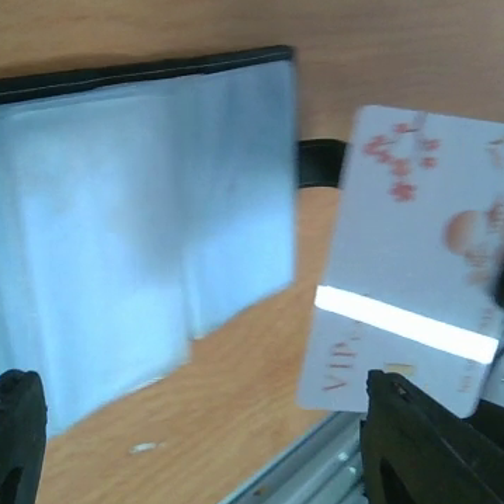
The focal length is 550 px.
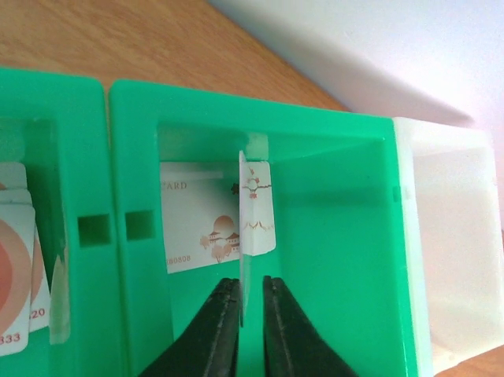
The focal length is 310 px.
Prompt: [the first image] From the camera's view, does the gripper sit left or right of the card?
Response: left

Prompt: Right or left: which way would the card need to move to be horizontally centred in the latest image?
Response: right

